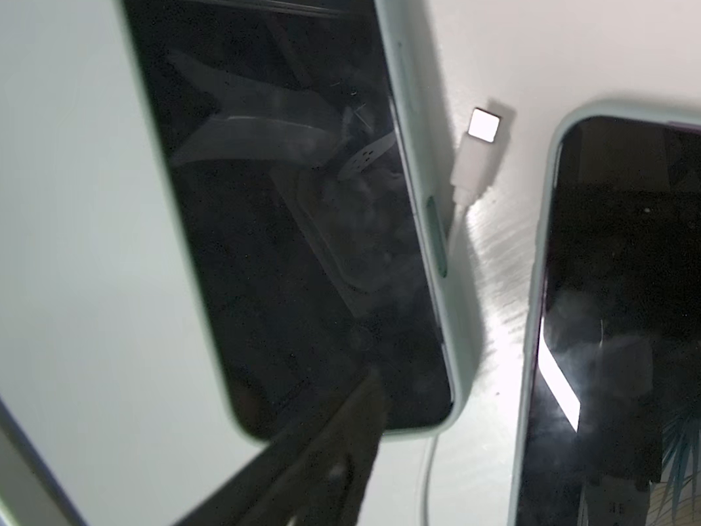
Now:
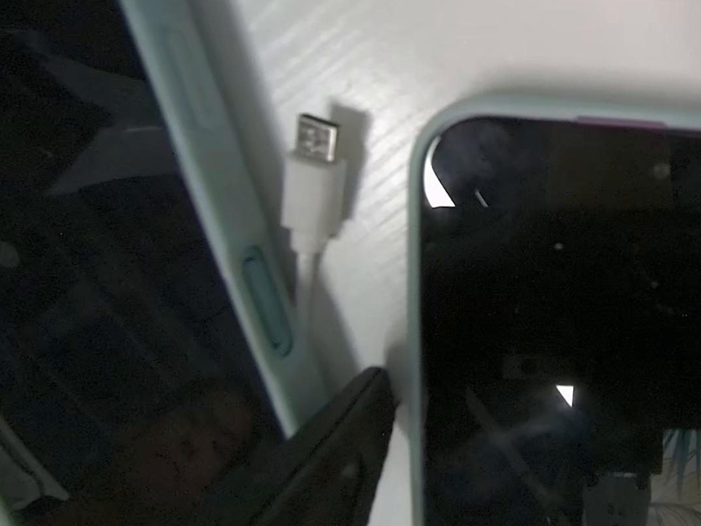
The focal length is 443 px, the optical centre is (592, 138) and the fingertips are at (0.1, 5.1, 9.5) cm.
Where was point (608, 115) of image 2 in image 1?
[689, 121]
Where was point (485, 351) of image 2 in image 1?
[587, 283]
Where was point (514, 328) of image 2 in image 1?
[610, 268]
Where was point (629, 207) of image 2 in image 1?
[689, 191]
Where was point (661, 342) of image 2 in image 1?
out of view
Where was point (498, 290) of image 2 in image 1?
[601, 240]
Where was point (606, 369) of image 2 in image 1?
[673, 303]
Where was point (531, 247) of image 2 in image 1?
[628, 210]
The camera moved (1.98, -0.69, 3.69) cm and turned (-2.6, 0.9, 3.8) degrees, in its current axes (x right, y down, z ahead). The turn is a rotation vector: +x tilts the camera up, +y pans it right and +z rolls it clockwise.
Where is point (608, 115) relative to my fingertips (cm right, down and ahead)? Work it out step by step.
Match in image 1: (689, 121)
Lens distortion: small
Corrected for the turn = (689, 121) rotated by (2.6, -0.9, -3.8) degrees = (680, 95)
Disparity in x = 680 - 608 = 72 px
Pixels from centre = 680 - 592 = 88 px
Depth = (focal length * move right - pixels from centre * move ahead) / disparity = (443 * 1.98 - 88 * 3.69) / 72 = (877.14 - 324.72) / 72 = 552.42 / 72 = 7.7 cm
Right of the camera = (x - centre x) * depth / focal length = (608 - 592) * 7.7 / 443 = 0.3 cm
Down from the camera = (y - centre y) * depth / focal length = (115 - 138) * 7.7 / 443 = -0.4 cm
Offset = (right, down, depth) - fingertips = (0.3, -0.4, 7.7) - (0.1, 5.1, 9.5) = (0.2, -5.5, -1.8) cm
Between the fingers? no
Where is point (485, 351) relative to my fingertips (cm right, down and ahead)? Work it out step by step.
Match in image 1: (587, 283)
Lens distortion: small
Corrected for the turn = (587, 283) rotated by (2.6, -0.9, -3.8) degrees = (589, 261)
Disparity in x = 589 - 485 = 104 px
Pixels from centre = 589 - 592 = -3 px
Depth = (focal length * move right - pixels from centre * move ahead) / disparity = (443 * 1.98 - (-3) * 3.69) / 104 = (877.14 - (-11.07)) / 104 = 888.21 / 104 = 8.5 cm
Right of the camera ≈ -2.1 cm
Down from the camera ≈ 3.8 cm
Offset = (right, down, depth) - fingertips = (-2.1, 3.8, 8.5) - (0.1, 5.1, 9.5) = (-2.2, -1.3, -1.0) cm
Between the fingers? maybe
